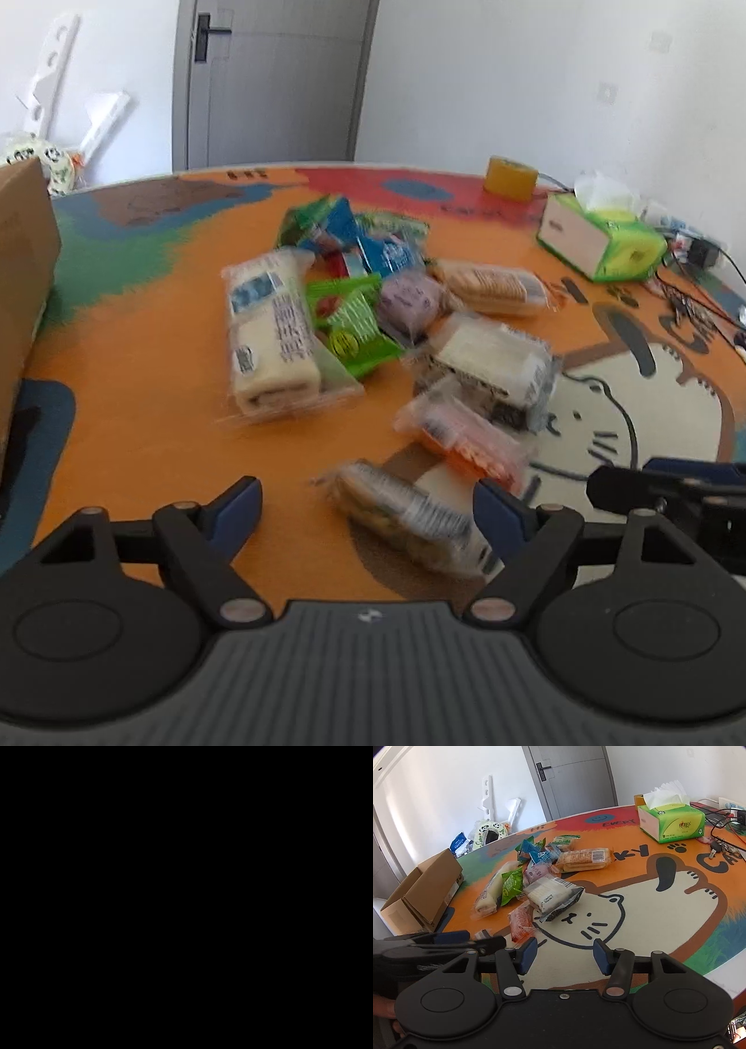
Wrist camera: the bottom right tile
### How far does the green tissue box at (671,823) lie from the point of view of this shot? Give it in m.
About 0.266m.

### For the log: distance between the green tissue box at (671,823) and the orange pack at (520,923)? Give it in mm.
I'd say 319mm.

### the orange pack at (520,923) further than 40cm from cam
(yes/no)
no

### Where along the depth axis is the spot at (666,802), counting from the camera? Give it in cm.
Its depth is about 27.9cm.

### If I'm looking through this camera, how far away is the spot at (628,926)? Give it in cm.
Somewhere near 18.7cm.

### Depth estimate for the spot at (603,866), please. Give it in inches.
Roughly 10.9in from the viewpoint.

